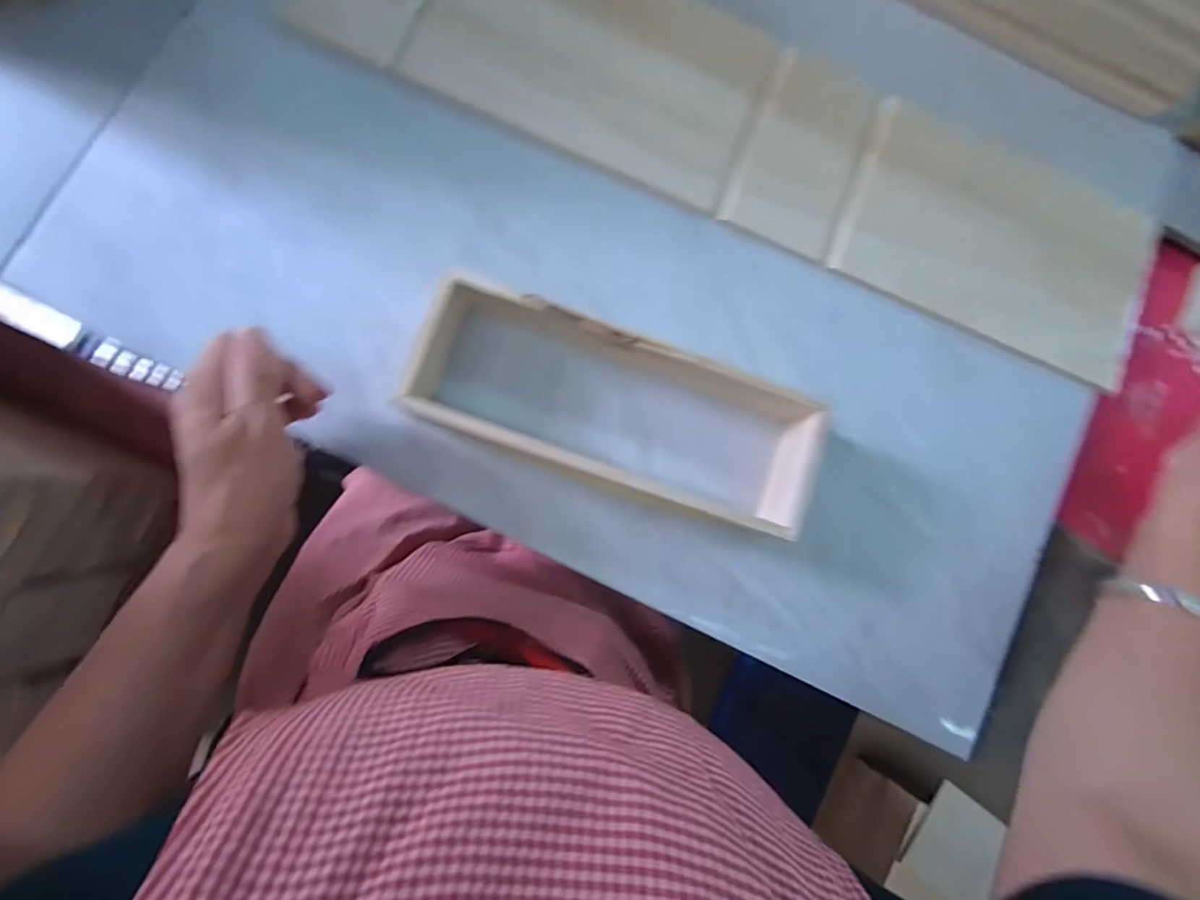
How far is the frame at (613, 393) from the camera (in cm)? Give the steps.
Edges: (417, 338), (813, 481)
Real span ≈ 30.0 cm
Span in pixels = √((813 − 417)² + (481 − 338)²) = 421 px
Focal length ≈ 510 px
Depth = focal length × real span / span in pixels = 510 × 30.0 / 421 = 36.3 cm
